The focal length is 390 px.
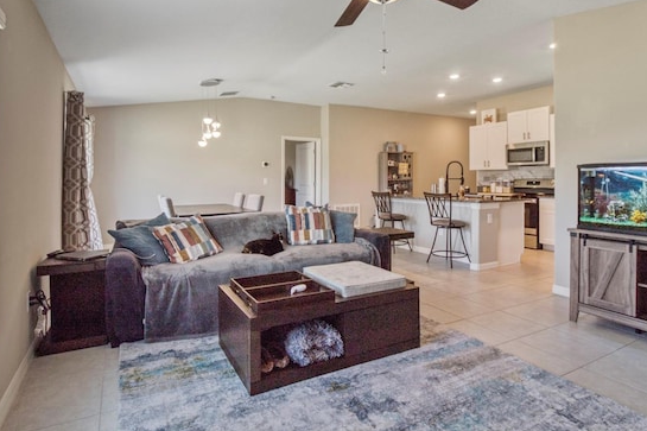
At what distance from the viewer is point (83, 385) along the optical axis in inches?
87.1

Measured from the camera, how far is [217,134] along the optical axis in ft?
19.0

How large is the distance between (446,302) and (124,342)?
8.87 feet

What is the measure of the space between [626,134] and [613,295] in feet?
4.62

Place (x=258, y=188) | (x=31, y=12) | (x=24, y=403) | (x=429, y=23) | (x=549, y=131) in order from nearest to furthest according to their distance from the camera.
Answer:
(x=24, y=403) < (x=31, y=12) < (x=429, y=23) < (x=549, y=131) < (x=258, y=188)

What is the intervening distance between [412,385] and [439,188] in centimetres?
378

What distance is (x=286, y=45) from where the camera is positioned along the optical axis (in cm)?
401

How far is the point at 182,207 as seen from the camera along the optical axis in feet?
18.8

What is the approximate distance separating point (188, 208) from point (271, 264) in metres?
2.83

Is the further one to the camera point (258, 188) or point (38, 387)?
point (258, 188)

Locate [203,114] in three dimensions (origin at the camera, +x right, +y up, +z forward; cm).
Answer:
(-205, 172, 660)

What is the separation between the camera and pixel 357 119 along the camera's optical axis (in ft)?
24.9

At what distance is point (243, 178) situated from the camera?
6.96m

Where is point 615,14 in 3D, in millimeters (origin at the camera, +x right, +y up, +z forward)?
(2488, 1716, 3381)

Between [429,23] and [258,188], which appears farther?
[258,188]

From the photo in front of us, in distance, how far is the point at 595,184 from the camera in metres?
3.16

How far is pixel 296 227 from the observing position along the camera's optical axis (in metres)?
3.98

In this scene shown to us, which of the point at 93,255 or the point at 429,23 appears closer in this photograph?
the point at 93,255

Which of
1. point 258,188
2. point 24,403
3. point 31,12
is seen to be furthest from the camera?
point 258,188

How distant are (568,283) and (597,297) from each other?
0.90 m

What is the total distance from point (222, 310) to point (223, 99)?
16.4ft

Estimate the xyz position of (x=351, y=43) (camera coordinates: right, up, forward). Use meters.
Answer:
(0.30, 1.83, 4.13)

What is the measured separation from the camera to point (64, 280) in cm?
266
